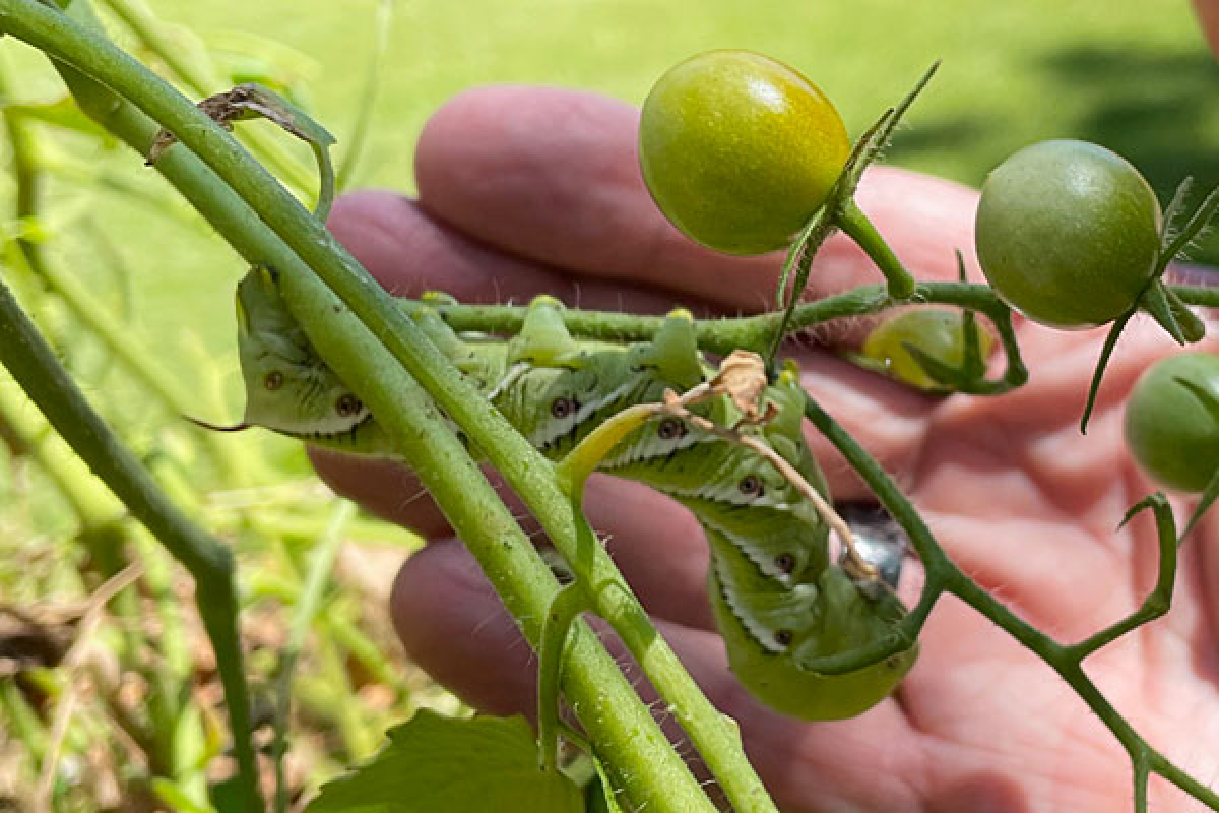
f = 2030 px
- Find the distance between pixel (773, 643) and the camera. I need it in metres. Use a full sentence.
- Pixel (773, 643) has a depth from the camera of 0.27 m.
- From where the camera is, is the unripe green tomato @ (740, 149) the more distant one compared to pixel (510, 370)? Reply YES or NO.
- NO.
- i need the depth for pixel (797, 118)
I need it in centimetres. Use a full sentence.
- Pixel (797, 118) sits 20 cm from the camera.
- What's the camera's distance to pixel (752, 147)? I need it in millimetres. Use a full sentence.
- Along the camera's viewing axis, pixel (752, 147) is 196 mm out.
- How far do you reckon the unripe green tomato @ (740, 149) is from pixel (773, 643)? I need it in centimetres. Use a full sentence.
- A string stretched from the unripe green tomato @ (740, 149) to pixel (773, 643) would measure 9 cm.
